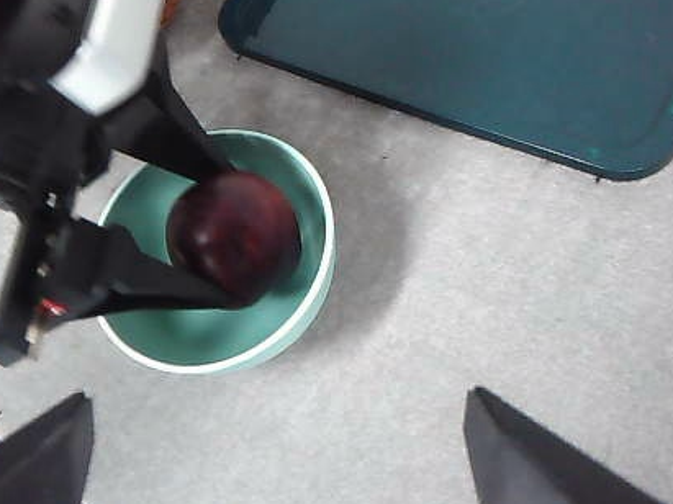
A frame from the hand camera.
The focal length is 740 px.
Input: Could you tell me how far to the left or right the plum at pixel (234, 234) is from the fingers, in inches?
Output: Left 0.7 in.
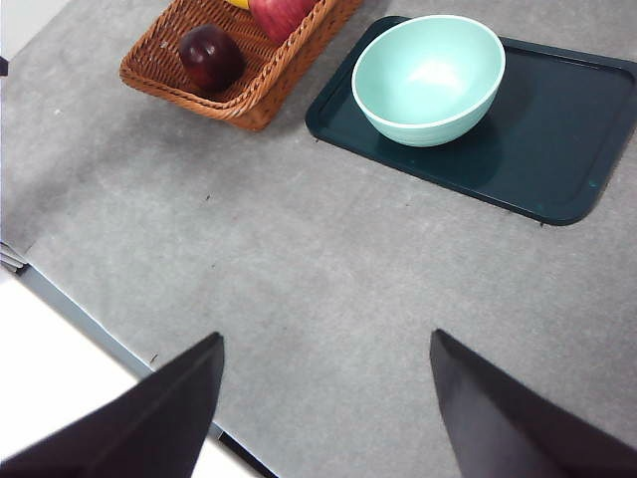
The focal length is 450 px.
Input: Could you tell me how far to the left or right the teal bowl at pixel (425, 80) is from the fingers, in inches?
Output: Right 3.6 in.
